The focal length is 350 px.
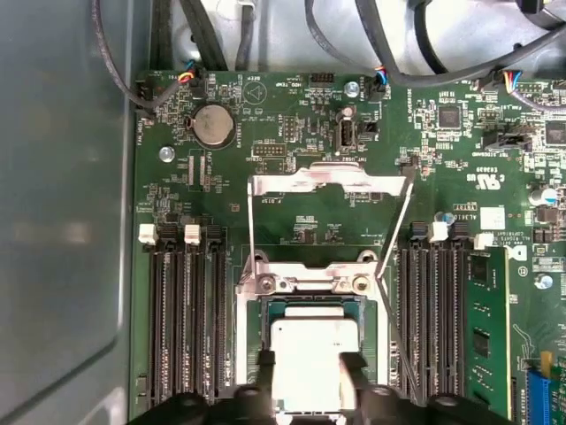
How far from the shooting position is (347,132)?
6.61 inches

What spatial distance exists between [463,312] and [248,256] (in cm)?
11.1

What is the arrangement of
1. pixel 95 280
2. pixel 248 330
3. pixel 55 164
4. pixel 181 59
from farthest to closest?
pixel 181 59 > pixel 248 330 > pixel 95 280 > pixel 55 164

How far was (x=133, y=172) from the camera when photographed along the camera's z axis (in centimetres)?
17.6

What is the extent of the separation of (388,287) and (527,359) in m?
0.082

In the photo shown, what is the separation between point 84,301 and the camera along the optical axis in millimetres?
136

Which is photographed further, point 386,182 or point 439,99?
point 439,99

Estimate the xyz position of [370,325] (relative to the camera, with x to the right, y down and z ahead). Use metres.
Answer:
(0.044, 0.054, 0.175)

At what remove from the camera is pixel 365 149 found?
7.11 inches

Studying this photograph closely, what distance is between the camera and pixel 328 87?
0.595ft

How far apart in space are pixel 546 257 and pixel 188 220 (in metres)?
0.186

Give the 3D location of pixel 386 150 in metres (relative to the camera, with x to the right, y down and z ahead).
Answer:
(0.054, -0.035, 0.181)

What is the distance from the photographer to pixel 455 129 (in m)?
0.183

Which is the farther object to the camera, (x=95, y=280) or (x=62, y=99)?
(x=95, y=280)

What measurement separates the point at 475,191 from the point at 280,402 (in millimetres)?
145

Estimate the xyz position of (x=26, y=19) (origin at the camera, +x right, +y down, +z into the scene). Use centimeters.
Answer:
(-7.5, -5.8, 10.2)

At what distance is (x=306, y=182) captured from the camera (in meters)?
0.128

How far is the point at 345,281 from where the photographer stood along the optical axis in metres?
0.171

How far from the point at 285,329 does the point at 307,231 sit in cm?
4.9

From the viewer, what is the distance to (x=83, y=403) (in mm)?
134

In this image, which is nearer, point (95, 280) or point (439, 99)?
point (95, 280)

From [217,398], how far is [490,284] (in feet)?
0.456

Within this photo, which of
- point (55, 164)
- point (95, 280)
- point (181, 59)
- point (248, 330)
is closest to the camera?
point (55, 164)
